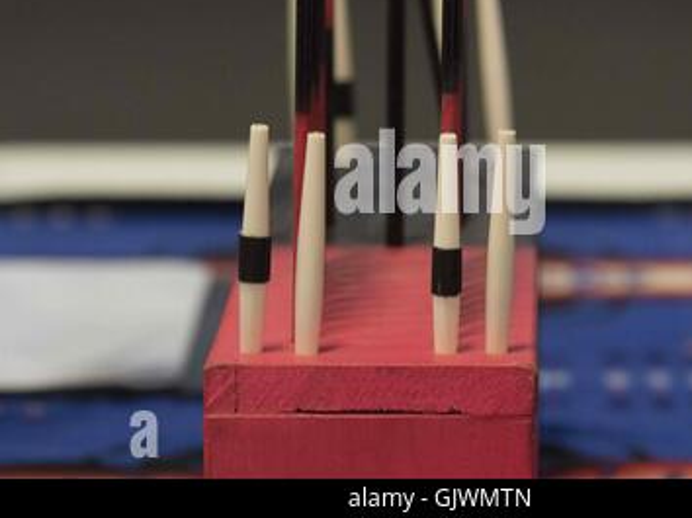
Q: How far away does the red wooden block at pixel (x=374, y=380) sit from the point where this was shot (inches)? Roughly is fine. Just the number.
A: 43
